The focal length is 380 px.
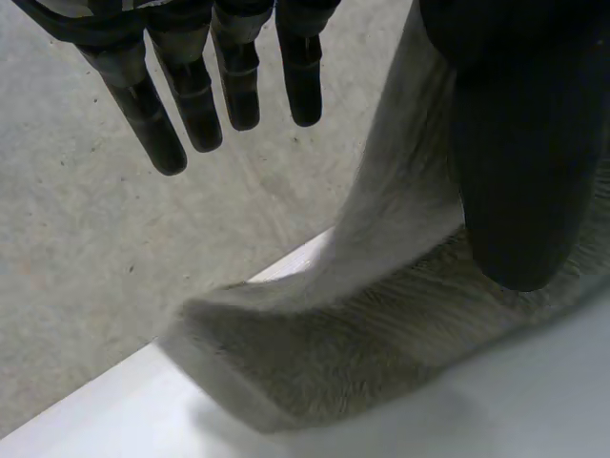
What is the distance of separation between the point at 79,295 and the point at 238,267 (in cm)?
21.0

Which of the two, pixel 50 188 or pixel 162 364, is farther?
pixel 50 188

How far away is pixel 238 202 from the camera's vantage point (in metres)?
0.565

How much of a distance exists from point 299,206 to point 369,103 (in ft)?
0.762

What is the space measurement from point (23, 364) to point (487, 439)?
52.9 cm

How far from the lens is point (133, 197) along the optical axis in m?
0.507

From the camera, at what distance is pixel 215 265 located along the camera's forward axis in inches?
21.59

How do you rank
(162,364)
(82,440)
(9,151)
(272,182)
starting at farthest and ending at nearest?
(272,182)
(9,151)
(162,364)
(82,440)

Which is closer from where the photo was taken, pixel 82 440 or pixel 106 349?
pixel 82 440

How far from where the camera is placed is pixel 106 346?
488mm

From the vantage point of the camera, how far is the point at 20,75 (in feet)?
1.510

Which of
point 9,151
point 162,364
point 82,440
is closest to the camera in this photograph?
point 82,440

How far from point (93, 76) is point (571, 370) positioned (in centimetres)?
58.0

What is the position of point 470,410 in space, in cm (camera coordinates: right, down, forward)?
(6.2, 6.7, 13.9)

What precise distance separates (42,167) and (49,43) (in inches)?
6.29

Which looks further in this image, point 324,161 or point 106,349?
point 324,161

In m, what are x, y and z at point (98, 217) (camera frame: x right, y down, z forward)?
(-0.273, -0.020, 0.489)

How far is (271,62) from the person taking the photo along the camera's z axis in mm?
593

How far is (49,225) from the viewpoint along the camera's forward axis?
1.532 feet

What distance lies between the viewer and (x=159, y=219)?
0.519 meters

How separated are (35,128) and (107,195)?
0.114 meters

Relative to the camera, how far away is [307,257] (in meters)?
0.507

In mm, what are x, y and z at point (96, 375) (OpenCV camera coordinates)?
(-272, 186, 482)
